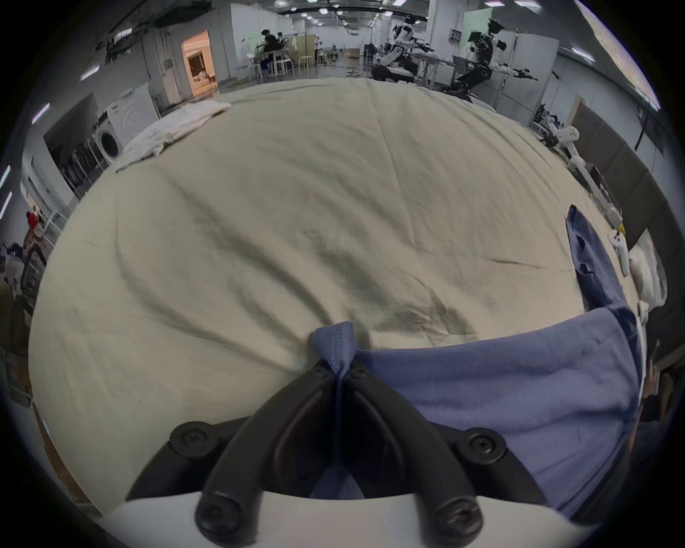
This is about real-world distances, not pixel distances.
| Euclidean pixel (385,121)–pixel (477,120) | 325 millimetres |
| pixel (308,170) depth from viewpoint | 163 millimetres |
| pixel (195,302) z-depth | 102 millimetres |
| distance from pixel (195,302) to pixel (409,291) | 129 millimetres |
